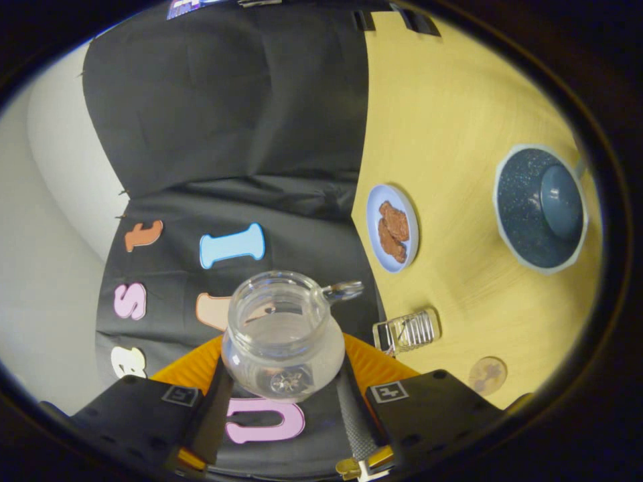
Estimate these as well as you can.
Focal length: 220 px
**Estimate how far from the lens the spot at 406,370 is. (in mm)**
Approximately 88 mm

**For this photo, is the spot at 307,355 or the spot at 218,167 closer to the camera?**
The spot at 307,355

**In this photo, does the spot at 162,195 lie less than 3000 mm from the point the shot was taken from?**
Yes

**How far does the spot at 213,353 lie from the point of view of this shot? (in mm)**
Approximately 99 mm

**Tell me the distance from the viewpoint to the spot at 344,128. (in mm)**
Approximately 806 mm

